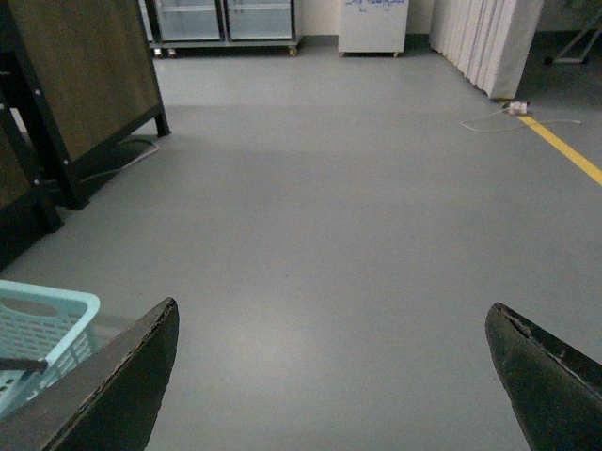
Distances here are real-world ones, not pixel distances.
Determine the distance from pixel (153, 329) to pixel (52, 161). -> Just about 50 inches.
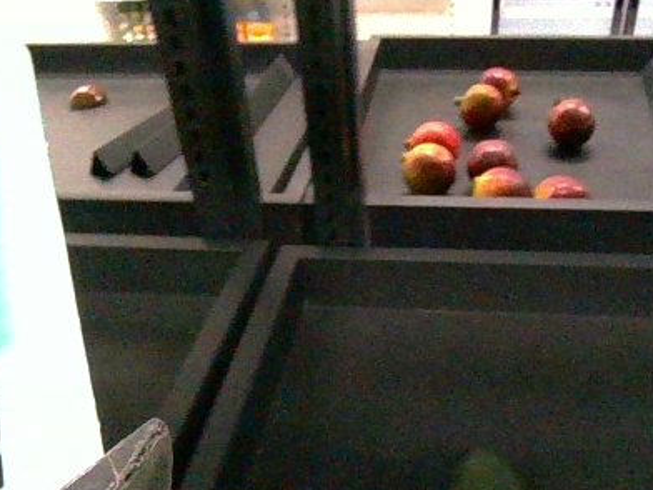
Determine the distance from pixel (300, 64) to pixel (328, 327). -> Just about 12 inches.
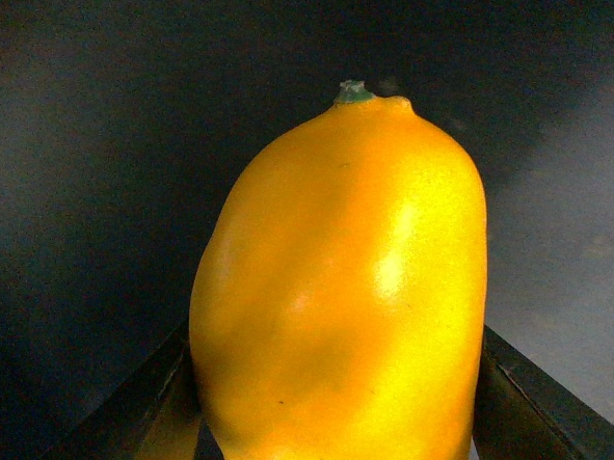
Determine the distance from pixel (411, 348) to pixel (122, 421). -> Just about 2 inches.
